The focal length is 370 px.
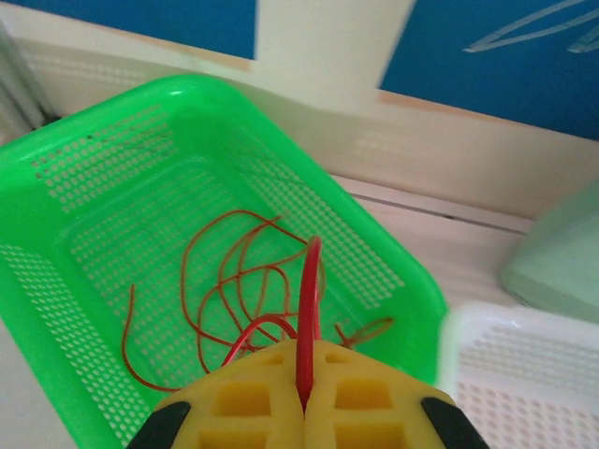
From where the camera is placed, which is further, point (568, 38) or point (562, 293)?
point (562, 293)

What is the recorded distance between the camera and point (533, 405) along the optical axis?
14.17 inches

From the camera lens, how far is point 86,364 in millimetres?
266

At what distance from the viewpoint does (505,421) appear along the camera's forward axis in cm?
34.9

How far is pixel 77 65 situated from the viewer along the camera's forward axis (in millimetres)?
397

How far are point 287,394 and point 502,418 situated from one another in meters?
0.38

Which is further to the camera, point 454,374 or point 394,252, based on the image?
point 394,252

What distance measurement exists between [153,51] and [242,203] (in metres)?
0.18

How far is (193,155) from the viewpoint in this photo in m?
0.43

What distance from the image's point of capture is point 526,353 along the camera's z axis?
1.057ft

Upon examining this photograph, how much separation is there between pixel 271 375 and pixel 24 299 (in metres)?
0.27

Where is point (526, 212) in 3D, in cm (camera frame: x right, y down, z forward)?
(30.5, -1.5, 49.2)

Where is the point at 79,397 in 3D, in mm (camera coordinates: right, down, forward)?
(-142, 112, 234)

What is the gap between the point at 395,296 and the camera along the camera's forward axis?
1.083 ft

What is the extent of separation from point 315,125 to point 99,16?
236 mm

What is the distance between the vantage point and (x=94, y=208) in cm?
38.7

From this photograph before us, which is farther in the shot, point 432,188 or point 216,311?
point 432,188

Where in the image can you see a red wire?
[309,310]

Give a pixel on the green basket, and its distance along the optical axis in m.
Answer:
[65,168], 0.344 m
